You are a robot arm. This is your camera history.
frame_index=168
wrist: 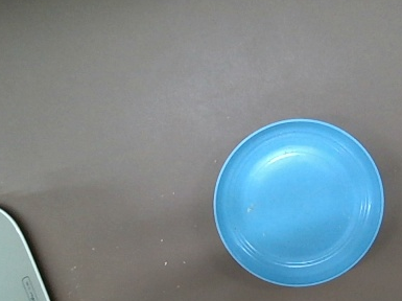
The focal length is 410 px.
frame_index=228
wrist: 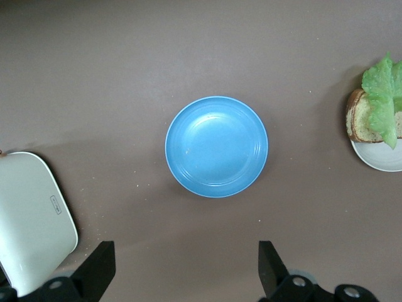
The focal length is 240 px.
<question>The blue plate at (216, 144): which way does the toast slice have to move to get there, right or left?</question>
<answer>Left</answer>
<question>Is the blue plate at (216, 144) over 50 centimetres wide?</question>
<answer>No</answer>
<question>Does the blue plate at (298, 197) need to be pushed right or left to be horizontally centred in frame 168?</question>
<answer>Left</answer>
